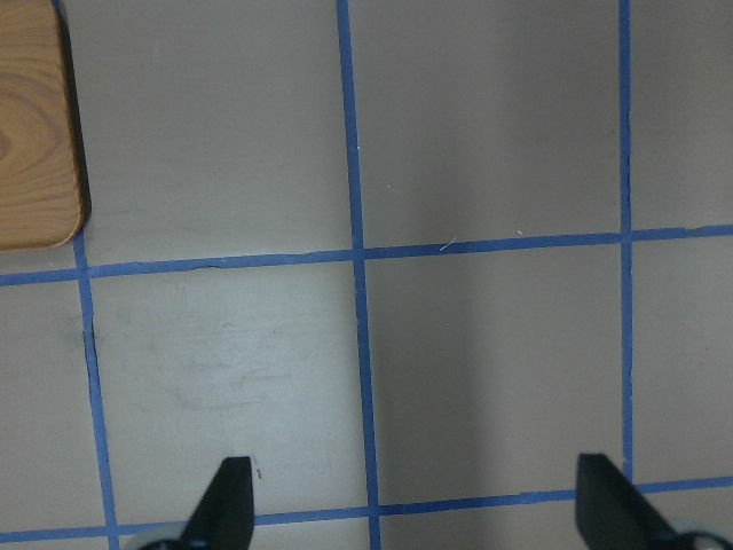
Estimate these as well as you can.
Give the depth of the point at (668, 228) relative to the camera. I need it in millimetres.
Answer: 476 millimetres
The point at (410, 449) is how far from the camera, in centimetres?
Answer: 48.9 centimetres
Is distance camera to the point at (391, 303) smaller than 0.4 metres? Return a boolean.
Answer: false
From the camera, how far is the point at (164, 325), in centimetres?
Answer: 47.1 centimetres
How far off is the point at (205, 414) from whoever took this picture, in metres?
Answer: 0.480 metres
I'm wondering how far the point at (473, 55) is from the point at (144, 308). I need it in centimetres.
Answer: 36.2 centimetres
